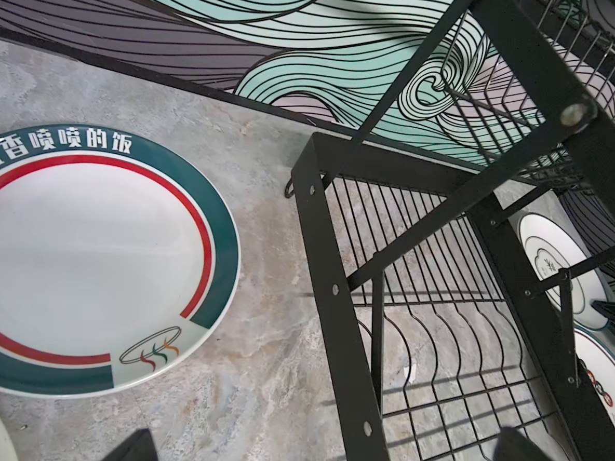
(1) Estimate the camera's range to the teal-rimmed plate at <65, 268>.
Solution: 25.0 cm
(2) Which is farther away in this picture, pixel <489, 440> or pixel <170, 336>?
Solution: Pixel <489, 440>
(3) distance pixel <401, 392> and pixel <141, 404>
Solution: 21.3 cm
